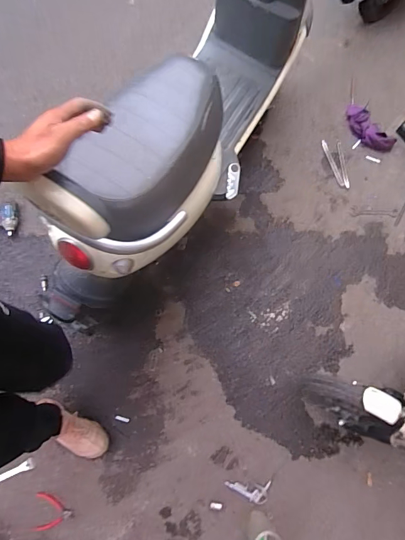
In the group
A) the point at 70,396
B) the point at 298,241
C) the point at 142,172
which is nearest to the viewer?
the point at 142,172

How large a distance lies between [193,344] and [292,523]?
2.321 ft

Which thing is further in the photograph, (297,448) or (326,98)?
(326,98)

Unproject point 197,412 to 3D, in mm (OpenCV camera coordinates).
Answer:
(-20, 523, 1352)

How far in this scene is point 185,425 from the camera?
1.337 metres

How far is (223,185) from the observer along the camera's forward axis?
1.244 metres

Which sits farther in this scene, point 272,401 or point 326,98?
point 326,98

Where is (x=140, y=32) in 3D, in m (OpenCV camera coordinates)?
(-0.311, -1.176, 1.859)

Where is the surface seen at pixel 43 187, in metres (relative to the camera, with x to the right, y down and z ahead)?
(-0.234, -0.120, 0.537)

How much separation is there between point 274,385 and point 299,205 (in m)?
0.746

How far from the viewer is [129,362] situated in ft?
4.493

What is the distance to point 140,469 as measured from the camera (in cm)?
129.3

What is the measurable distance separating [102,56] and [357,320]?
5.802ft

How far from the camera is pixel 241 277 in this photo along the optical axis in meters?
1.485

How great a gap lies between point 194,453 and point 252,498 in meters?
0.243

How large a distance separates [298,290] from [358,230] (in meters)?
0.372

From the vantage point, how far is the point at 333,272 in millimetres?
1528

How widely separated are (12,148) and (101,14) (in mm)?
1831

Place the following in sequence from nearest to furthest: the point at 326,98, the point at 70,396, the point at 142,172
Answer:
the point at 142,172 → the point at 70,396 → the point at 326,98

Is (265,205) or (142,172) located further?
(265,205)

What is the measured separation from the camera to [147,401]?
1.345 m

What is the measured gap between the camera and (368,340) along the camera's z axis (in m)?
1.469

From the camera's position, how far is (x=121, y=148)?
0.760 m
